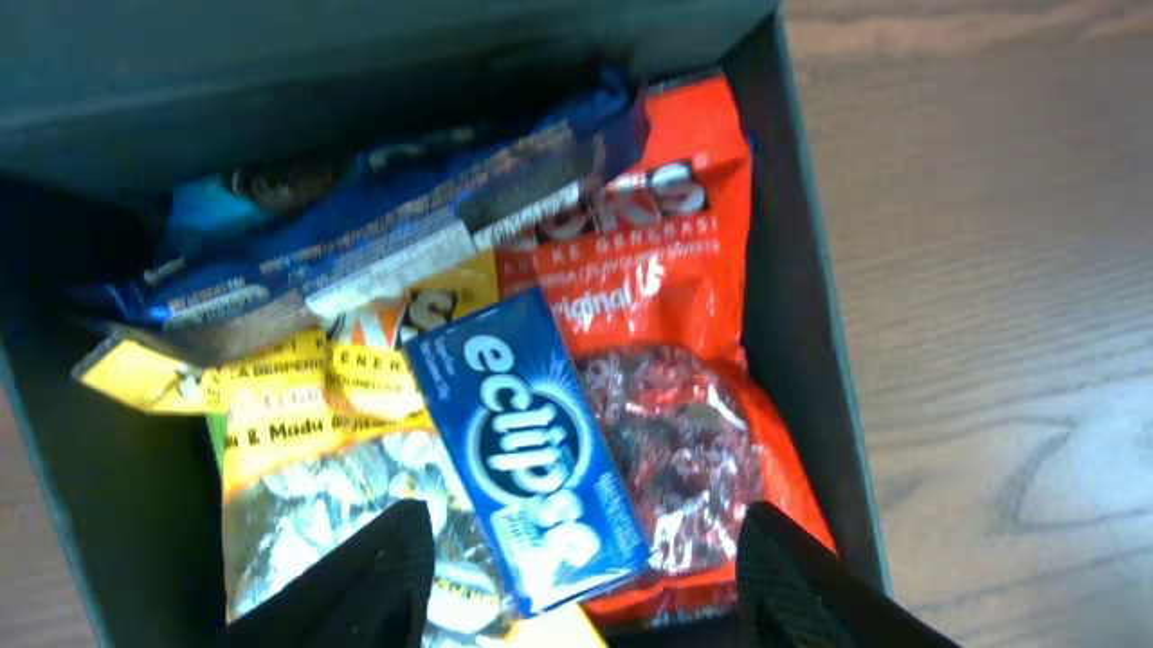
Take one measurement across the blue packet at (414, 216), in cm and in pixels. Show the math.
Actual size ≈ 14.1 cm
Edges: (135, 336), (643, 118)
Size in pixels = √((643 - 135)² + (336 - 118)²) = 553 px
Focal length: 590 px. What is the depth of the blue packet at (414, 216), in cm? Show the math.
Depth = focal length · actual size / size in pixels = 590 · 14.1 / 553 = 15.0 cm
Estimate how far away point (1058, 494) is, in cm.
27.8
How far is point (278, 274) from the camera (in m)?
0.142
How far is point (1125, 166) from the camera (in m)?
0.271
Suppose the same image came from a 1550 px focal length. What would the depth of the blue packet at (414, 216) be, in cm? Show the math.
Depth = focal length · actual size / size in pixels = 1550 · 14.1 / 553 = 39.5 cm
